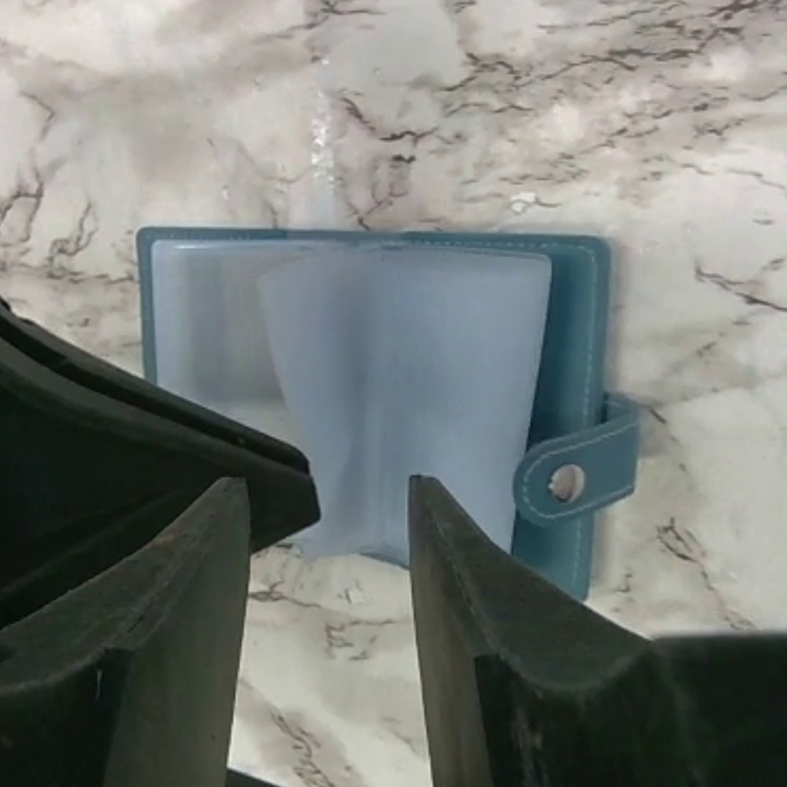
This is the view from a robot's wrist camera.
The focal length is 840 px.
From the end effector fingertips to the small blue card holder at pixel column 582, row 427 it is 10 centimeters.
